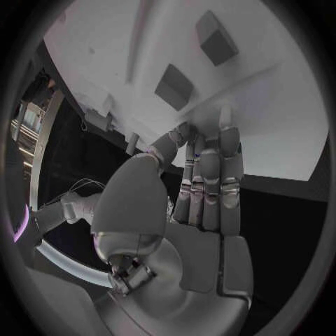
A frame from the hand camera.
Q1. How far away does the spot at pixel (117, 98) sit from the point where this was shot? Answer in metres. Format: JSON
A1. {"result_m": 0.116}

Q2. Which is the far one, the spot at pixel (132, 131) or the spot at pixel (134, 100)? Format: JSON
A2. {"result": "spot at pixel (132, 131)"}

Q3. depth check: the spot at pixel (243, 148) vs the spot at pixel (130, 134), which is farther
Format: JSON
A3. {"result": "spot at pixel (130, 134)"}

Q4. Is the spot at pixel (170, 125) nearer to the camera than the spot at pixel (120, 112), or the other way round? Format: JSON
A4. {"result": "spot at pixel (170, 125)"}

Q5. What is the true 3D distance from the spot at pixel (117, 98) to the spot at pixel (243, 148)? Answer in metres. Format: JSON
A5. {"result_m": 0.189}

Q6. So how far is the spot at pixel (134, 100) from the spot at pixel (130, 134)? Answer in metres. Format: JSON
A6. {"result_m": 0.100}

